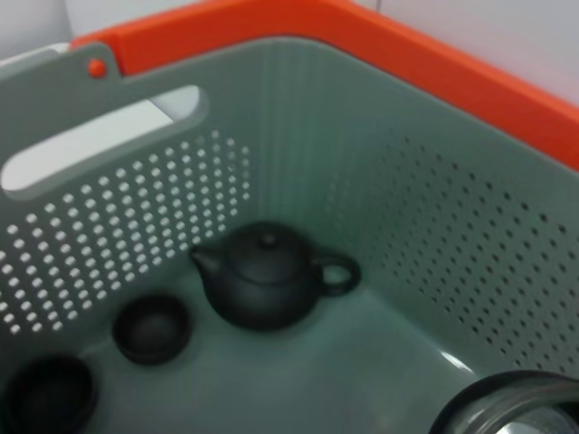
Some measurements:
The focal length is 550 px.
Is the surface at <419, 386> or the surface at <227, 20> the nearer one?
The surface at <227, 20>, by the look of it.
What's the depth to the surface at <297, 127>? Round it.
Depth: 34 cm.
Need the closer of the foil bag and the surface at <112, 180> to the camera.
I don't see the foil bag anywhere in the frame.
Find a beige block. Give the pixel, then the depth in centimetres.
I don't see the beige block anywhere in the frame.
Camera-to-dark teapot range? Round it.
35 cm or so.
